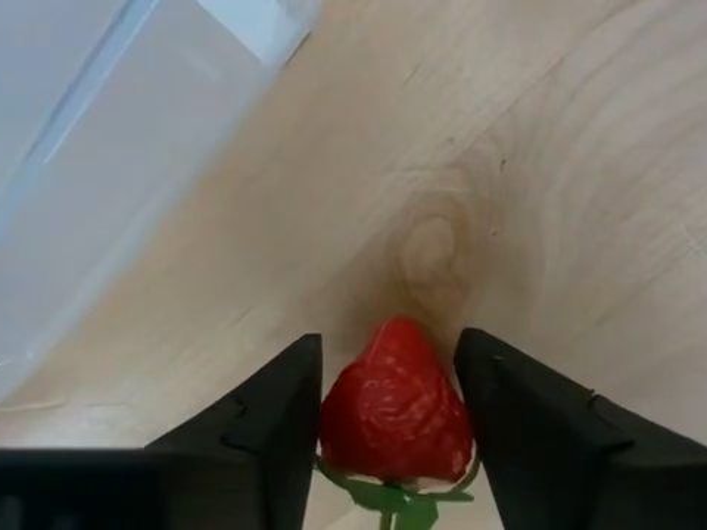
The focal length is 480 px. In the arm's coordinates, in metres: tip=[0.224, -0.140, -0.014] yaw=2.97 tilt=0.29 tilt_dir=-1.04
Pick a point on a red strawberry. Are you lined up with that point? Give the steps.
Red strawberry: pixel (395, 405)
Going straight down, the gripper lands at: (381, 353)
Error right in the image ≈ 0.004 m
Error up in the image ≈ -0.002 m
Image right, in the arm's axes = (cos(yaw), sin(yaw)) = (cos(2.97), sin(2.97)) = (-0.985, 0.171)
Image up, in the arm's axes = (-sin(yaw), cos(yaw)) = (-0.171, -0.985)
Move = error right · image right + error up · image up = 0.004 · (-0.985, 0.171) + (-0.002) · (-0.171, -0.985) = (-0.004, 0.003) m
New position = tip + move = (0.224, -0.140) + (-0.004, 0.003) = (0.220, -0.137) m
Length of the move = √((-0.004)² + 0.003²) = 0.005 m
Lined up (within 0.02 m)? 0.005 < 0.02, so yes
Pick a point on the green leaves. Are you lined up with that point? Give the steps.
Green leaves: pixel (399, 502)
Going straight down, the gripper lands at: (381, 353)
Error right in the image ≈ 0.006 m
Error up in the image ≈ -0.022 m
Image right, in the arm's axes = (cos(yaw), sin(yaw)) = (cos(2.97), sin(2.97)) = (-0.985, 0.171)
Image up, in the arm's axes = (-sin(yaw), cos(yaw)) = (-0.171, -0.985)
Move = error right · image right + error up · image up = 0.006 · (-0.985, 0.171) + (-0.022) · (-0.171, -0.985) = (-0.002, 0.023) m
New position = tip + move = (0.224, -0.140) + (-0.002, 0.023) = (0.222, -0.117) m
Length of the move = √((-0.002)² + 0.023²) = 0.023 m
Lined up (within 0.02 m)? 0.023 ≥ 0.02, so no
